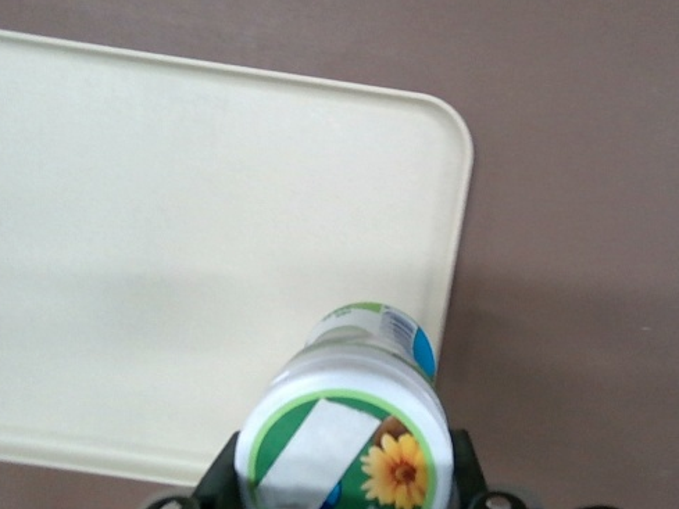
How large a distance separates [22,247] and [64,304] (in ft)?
0.14

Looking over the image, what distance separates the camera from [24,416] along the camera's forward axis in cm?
37.2

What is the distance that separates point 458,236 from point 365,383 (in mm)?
215

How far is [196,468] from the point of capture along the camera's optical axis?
0.37 meters

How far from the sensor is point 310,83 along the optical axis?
0.32 meters

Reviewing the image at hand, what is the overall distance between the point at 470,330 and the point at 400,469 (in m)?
0.22

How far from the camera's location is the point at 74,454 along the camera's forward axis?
1.222ft

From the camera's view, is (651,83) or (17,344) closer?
(651,83)

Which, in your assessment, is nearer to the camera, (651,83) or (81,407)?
(651,83)

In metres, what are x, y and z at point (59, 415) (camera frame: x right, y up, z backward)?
(-0.187, -0.108, -0.370)

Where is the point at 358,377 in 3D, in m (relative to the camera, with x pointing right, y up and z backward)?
(0.005, -0.030, -0.127)

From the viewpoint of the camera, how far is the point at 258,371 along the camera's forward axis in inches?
13.86

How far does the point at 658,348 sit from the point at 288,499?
0.966ft

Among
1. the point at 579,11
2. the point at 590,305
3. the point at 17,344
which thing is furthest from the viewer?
the point at 17,344

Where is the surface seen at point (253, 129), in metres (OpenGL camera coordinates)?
(-0.051, 0.074, -0.326)

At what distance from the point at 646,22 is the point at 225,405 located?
35.0 cm

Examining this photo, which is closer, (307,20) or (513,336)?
(307,20)

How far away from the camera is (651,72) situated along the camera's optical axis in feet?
0.98

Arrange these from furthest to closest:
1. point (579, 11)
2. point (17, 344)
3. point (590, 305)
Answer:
point (17, 344) → point (590, 305) → point (579, 11)

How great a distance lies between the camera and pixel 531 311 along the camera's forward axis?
13.03 inches

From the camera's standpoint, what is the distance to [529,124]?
31.2 centimetres

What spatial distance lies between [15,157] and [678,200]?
406mm

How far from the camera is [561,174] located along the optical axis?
0.32m
